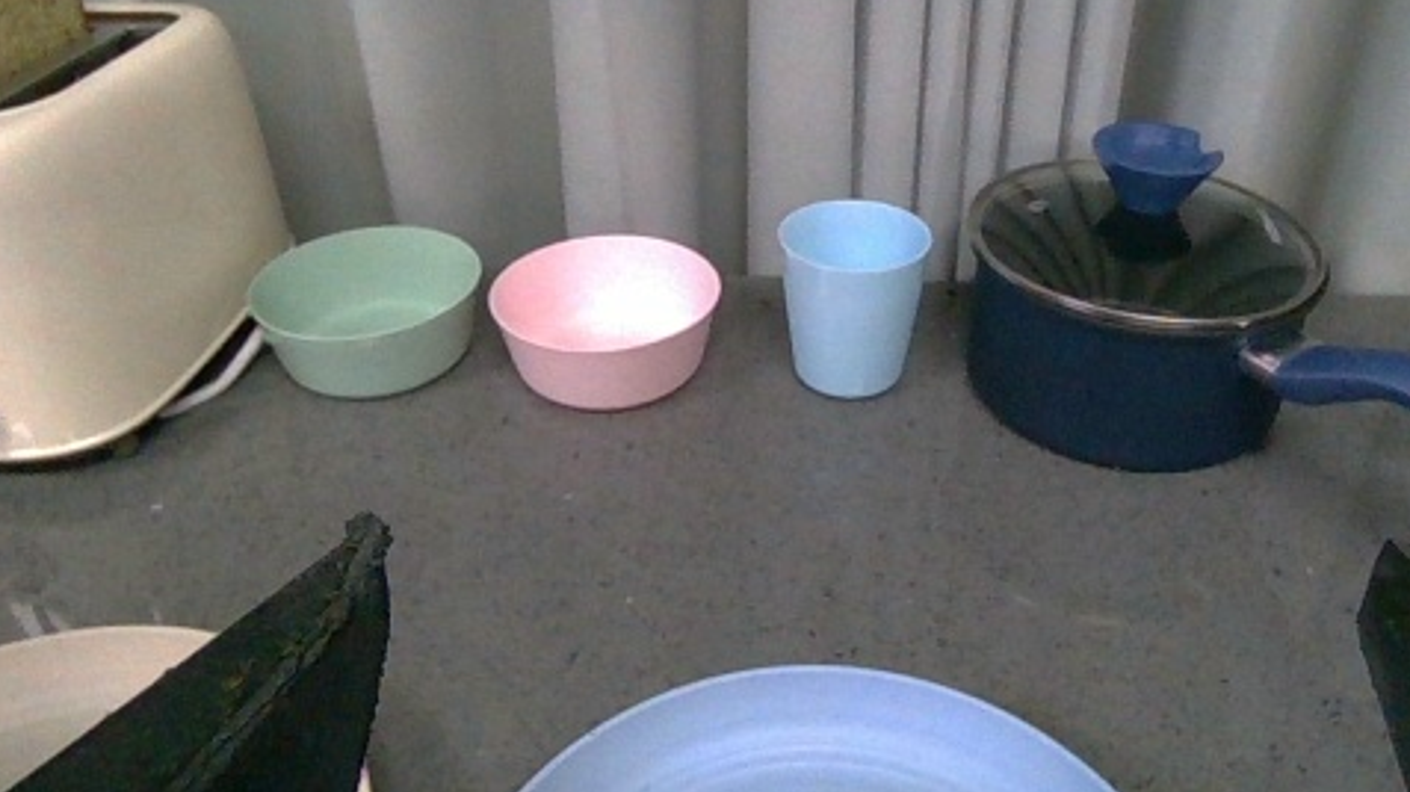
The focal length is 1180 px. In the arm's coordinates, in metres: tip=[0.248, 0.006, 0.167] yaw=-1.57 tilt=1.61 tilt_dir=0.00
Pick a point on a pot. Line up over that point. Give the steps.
Pot: at (1145, 294)
Where the gripper would land: below the picture
Gap right in the picture: about 0.153 m
Gap up in the picture: about 0.384 m
Picture right, in the arm's axes = (cos(yaw), sin(yaw)) = (cos(-1.57), sin(-1.57)) = (0.001, -1.000)
Picture up, in the arm's axes = (-sin(yaw), cos(yaw)) = (1.000, 0.001)
Move = gap right * picture right + gap up * picture up = 0.153 * (0.001, -1.000) + 0.384 * (1.000, 0.001) = (0.384, -0.153) m
Goal = tip + move = (0.248, 0.006) + (0.384, -0.153) = (0.632, -0.147) m
Distance to move = sqrt(0.384^2 + (-0.153)^2) = 0.413 m
Lined up to begin with (within 0.02 m)? 0.413 >= 0.02, so no
